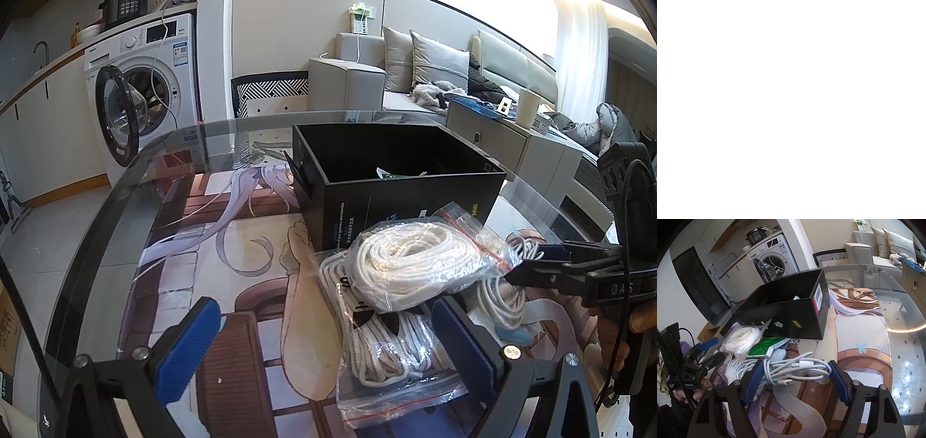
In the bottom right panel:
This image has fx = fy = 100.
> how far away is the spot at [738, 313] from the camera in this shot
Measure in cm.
About 17.4cm
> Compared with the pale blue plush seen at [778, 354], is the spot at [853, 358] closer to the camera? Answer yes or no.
Yes
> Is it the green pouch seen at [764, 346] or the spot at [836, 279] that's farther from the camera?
The spot at [836, 279]
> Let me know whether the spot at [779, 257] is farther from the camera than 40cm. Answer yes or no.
Yes
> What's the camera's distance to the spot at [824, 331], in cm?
About 16.2cm
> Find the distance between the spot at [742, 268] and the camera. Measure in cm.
About 128.2cm
